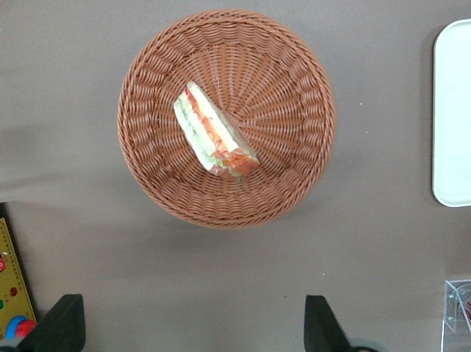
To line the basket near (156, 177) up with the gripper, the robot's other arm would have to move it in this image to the right.
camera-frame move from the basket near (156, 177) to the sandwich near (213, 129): 86 mm right, 58 mm up and 90 mm back
